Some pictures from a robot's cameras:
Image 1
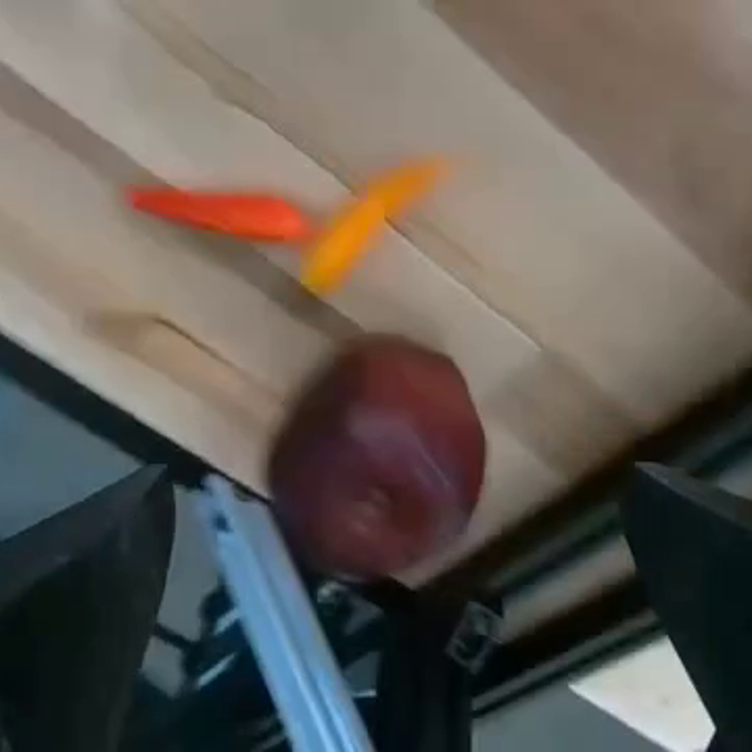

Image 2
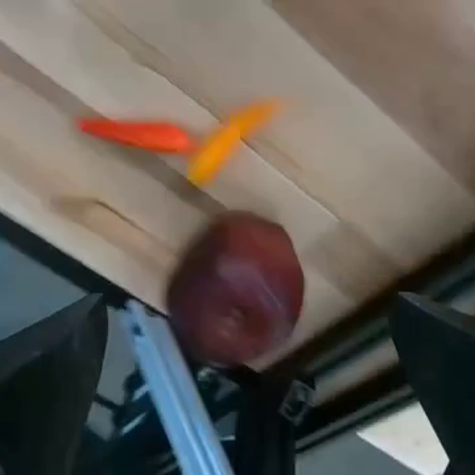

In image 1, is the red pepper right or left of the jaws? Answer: Left.
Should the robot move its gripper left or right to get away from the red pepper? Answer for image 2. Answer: Right.
